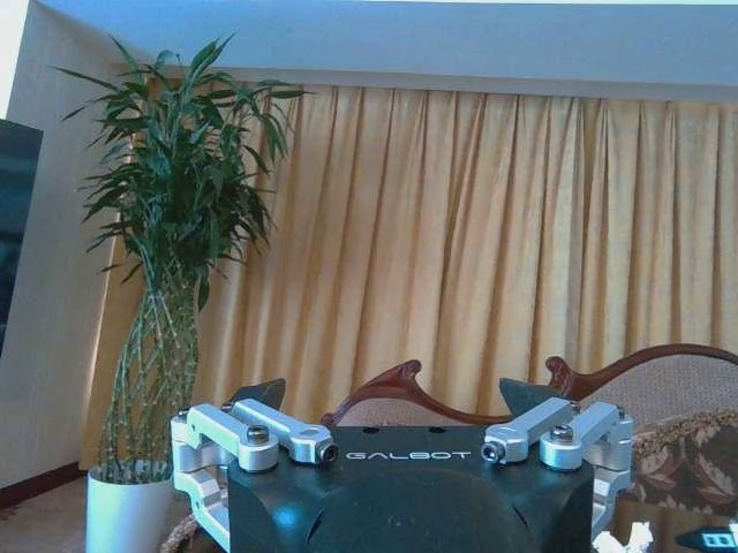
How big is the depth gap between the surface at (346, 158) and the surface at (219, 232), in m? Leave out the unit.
0.73
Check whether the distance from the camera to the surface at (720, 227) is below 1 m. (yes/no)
no
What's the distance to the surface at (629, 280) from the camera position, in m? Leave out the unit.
2.31
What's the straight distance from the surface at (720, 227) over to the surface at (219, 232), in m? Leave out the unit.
2.42
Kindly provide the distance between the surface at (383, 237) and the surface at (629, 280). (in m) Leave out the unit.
1.28
